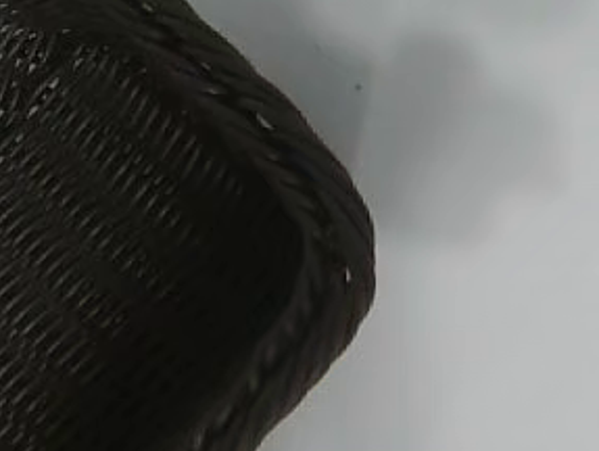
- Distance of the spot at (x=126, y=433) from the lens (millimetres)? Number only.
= 362
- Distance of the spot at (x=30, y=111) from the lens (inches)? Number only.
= 15.4
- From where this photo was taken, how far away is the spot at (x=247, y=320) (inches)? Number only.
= 13.9
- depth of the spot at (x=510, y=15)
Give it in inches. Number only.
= 13.7
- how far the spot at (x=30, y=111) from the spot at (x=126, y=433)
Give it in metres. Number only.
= 0.121
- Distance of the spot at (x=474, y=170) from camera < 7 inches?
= no
